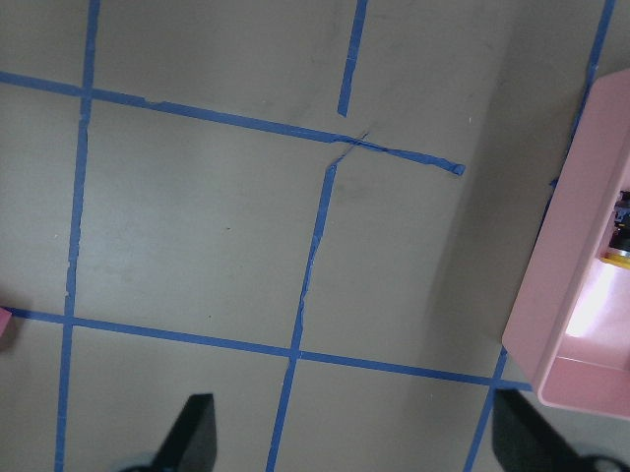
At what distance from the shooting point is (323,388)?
0.522 meters

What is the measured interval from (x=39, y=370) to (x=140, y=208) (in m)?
0.217

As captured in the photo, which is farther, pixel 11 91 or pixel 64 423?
pixel 64 423

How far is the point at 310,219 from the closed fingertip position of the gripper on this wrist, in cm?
32.3

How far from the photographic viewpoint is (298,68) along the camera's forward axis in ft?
1.434

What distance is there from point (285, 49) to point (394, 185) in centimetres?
16.9

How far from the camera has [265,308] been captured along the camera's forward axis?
49.5 cm

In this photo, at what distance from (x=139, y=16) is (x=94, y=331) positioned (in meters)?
0.323

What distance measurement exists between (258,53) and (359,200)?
0.566 feet

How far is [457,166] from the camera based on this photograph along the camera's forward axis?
46.8 cm

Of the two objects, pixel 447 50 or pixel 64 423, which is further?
pixel 64 423

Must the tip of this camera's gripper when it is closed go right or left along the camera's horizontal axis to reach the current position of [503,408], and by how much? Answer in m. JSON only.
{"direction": "right", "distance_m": 0.044}

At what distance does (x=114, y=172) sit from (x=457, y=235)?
1.168ft

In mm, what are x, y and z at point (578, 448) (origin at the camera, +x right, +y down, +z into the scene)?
(323, 261, 560)

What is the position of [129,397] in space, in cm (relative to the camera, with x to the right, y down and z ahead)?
(-20.9, 18.0, 51.2)

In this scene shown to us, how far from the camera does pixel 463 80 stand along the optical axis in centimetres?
44.8

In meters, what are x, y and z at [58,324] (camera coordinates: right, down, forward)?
(-0.275, 0.093, 0.487)

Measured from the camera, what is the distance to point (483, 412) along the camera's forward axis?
21.28 inches

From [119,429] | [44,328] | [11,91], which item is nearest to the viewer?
[11,91]

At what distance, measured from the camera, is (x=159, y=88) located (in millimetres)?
435

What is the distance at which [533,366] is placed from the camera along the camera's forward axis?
0.439 metres

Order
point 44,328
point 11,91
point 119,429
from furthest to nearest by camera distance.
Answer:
point 119,429, point 44,328, point 11,91

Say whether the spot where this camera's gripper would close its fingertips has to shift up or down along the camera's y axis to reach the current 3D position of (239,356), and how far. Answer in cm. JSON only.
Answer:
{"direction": "down", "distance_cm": 7.4}

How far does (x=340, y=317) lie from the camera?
0.502m

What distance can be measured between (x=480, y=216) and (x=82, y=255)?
416mm

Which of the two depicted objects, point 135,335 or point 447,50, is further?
point 135,335

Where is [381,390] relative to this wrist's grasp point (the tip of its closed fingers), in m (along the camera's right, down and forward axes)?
(0.063, 0.119, 0.366)
